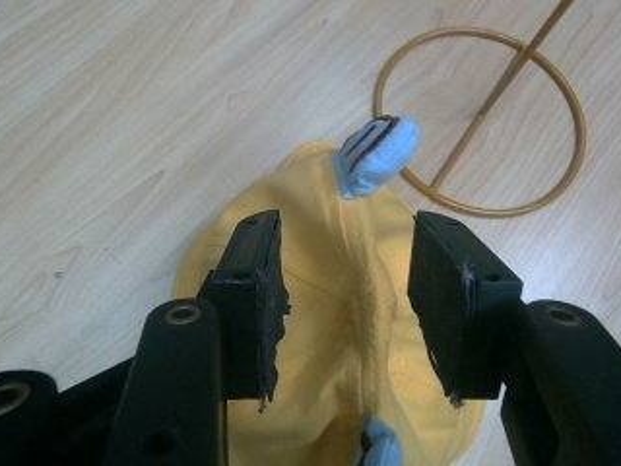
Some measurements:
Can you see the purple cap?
No
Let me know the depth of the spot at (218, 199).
0.284 metres
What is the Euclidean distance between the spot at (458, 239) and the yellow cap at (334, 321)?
0.070 metres
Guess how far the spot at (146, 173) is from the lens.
0.286 metres
